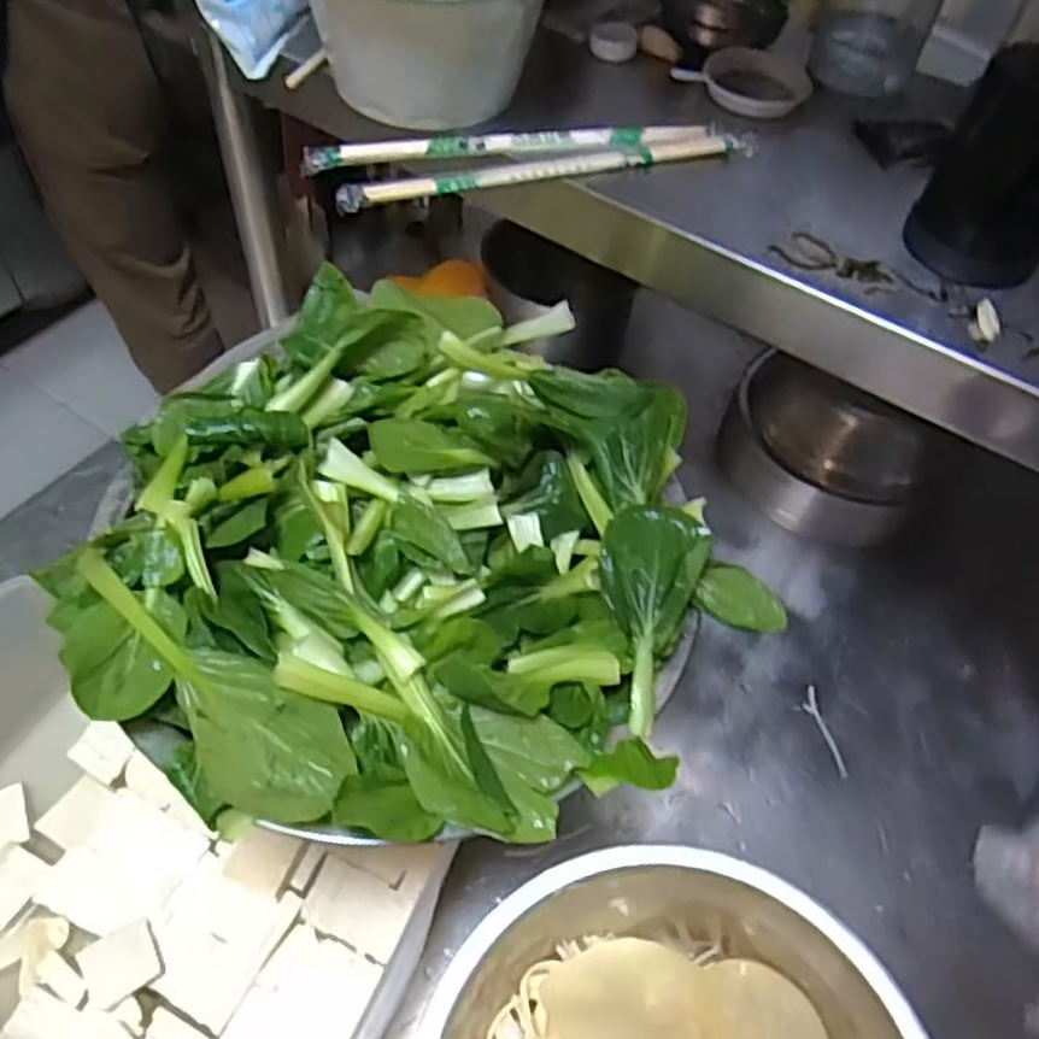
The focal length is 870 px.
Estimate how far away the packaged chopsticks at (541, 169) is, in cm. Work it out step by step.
Opposite edges: (334, 202), (745, 144)
True size ≈ 23.8 cm
Size in the image = √((745 − 334)² + (202 − 144)²) = 415 px
Distance = focal length × true size / size in the image = 870 × 23.8 / 415 = 49.9 cm
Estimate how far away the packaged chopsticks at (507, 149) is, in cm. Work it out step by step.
Opposite edges: (302, 162), (713, 131)
True size ≈ 24.3 cm
Size in the image = √((713 − 302)² + (162 − 131)²) = 412 px
Distance = focal length × true size / size in the image = 870 × 24.3 / 412 = 51.3 cm
